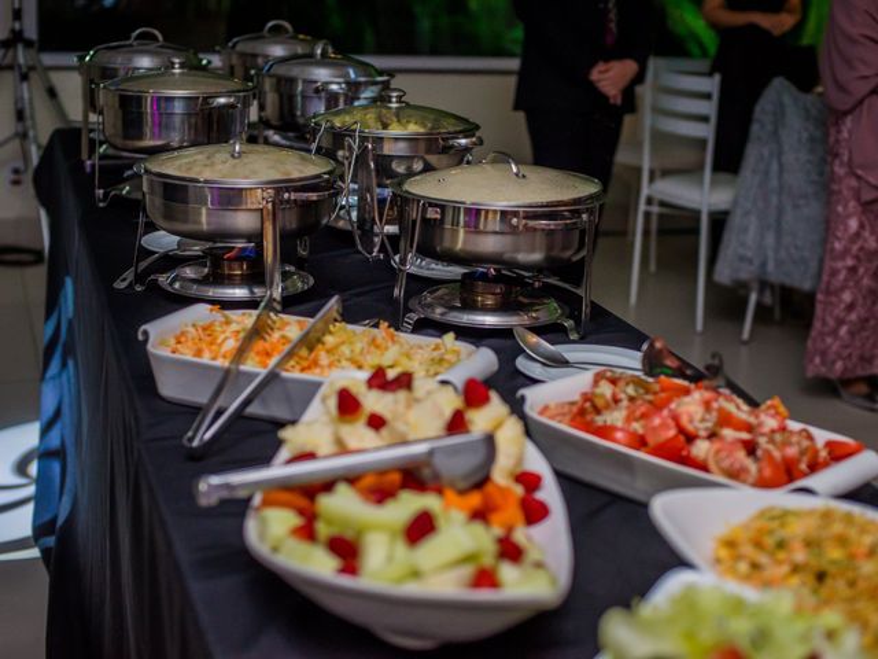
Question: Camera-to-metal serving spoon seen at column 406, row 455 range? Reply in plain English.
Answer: The distance from the camera to the metal serving spoon seen at column 406, row 455 is 1.81 meters.

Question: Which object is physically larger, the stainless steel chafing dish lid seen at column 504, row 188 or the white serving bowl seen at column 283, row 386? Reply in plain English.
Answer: Of the white serving bowl seen at column 283, row 386 and the stainless steel chafing dish lid seen at column 504, row 188, the object with the longer maximum extent is the white serving bowl.

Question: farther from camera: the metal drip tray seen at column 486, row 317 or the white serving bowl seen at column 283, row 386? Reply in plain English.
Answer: Comparing how far the metal drip tray seen at column 486, row 317 and the white serving bowl seen at column 283, row 386 are from the camera, the farther is the metal drip tray.

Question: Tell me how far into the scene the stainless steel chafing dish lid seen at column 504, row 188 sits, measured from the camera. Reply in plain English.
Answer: The estimated depth of the stainless steel chafing dish lid seen at column 504, row 188 from the camera is 2.58 meters.

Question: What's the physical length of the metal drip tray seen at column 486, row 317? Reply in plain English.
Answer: The longest measurement of the metal drip tray seen at column 486, row 317 is around 0.22 meters.

